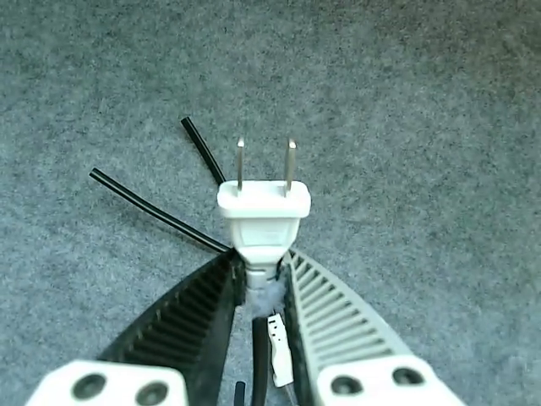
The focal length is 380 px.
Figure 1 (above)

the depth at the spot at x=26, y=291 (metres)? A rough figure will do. Approximately 0.23 metres
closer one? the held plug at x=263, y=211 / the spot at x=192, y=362 The spot at x=192, y=362
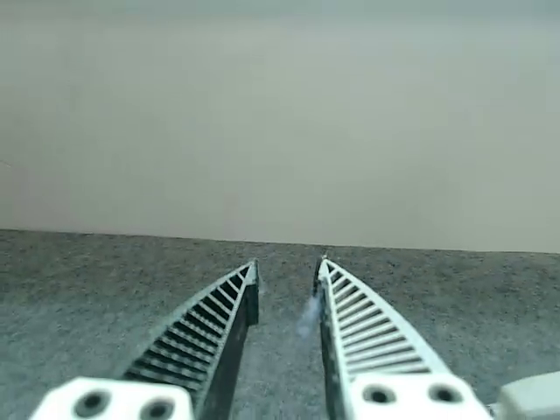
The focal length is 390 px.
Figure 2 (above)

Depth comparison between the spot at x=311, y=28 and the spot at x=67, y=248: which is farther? The spot at x=67, y=248
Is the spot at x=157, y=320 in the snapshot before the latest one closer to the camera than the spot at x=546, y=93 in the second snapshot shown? Yes
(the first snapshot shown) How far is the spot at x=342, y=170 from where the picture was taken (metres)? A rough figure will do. Approximately 0.24 metres
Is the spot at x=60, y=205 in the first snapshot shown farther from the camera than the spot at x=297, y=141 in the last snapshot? No
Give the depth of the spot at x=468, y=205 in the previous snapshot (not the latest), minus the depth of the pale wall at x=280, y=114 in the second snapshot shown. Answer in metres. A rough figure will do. -0.10 metres
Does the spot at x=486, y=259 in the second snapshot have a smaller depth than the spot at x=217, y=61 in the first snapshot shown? No
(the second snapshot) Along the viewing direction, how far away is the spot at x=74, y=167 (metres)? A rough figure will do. Approximately 0.38 metres
